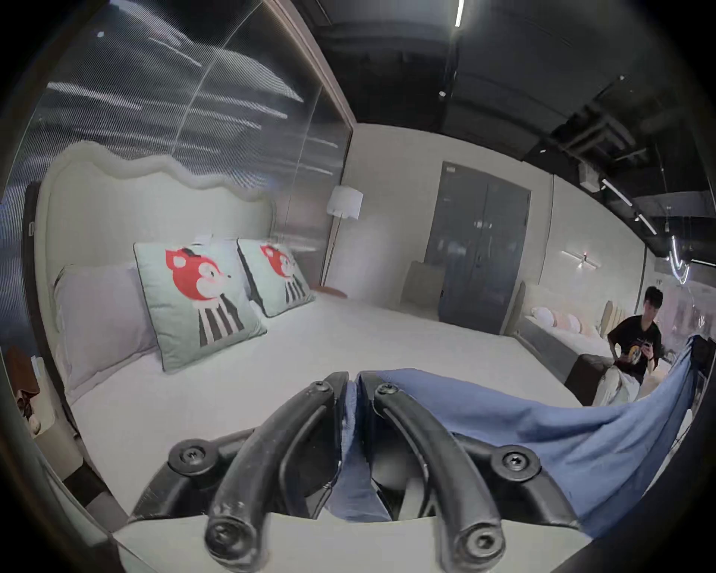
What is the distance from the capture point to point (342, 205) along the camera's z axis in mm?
2104

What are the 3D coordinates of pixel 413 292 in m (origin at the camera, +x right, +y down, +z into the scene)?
(0.539, 0.059, 2.023)

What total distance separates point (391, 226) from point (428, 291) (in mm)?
1214

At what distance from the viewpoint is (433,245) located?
8.961 ft

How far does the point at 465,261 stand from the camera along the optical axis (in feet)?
8.77

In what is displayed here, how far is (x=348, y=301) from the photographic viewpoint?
4.622 feet

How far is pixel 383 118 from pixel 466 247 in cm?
230.4

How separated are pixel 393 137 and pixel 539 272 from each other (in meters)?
2.96

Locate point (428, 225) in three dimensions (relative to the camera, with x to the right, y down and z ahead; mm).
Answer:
(949, -818, 2700)

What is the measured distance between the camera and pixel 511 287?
8.459 ft

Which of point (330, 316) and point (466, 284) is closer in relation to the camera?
point (330, 316)

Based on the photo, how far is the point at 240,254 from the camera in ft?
3.02

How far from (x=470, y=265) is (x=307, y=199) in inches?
88.74

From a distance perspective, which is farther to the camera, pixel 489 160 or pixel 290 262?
pixel 489 160

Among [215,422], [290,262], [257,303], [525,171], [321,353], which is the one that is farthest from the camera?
[525,171]

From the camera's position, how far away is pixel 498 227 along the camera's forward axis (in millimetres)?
2493

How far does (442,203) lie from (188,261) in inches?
113.30

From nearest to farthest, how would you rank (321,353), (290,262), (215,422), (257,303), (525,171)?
(215,422)
(321,353)
(257,303)
(290,262)
(525,171)

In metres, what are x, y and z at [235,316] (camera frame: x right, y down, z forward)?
(-0.402, 0.100, 0.616)

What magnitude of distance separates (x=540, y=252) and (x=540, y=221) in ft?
1.58

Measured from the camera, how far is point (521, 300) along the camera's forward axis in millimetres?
2430

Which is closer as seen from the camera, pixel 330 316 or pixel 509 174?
pixel 330 316

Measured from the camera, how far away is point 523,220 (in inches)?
93.71
